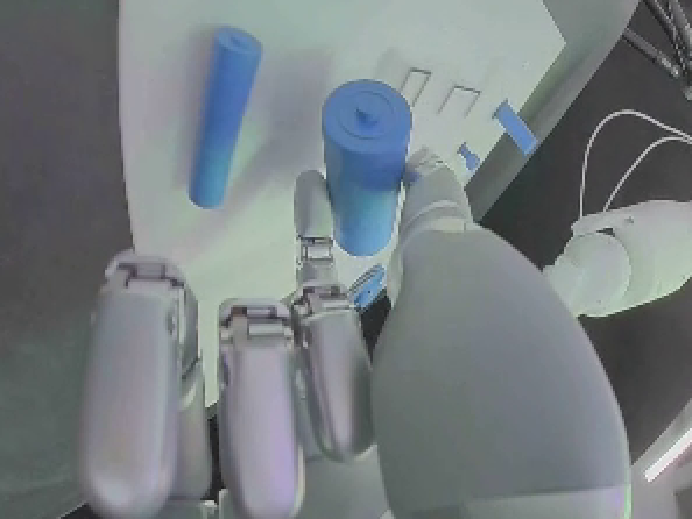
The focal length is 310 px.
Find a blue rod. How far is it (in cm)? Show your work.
Location: (220, 115)
Edge pixels: (201, 208), (241, 31)
Size in the image = sqrt((241 - 201)**2 + (208 - 31)**2) = 181 px
True size ~ 5.0 cm
Depth = focal length * true size / size in the image = 310 * 5.0 / 181 = 8.6 cm
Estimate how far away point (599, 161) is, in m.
0.602
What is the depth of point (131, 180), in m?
0.086
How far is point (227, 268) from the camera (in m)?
0.164
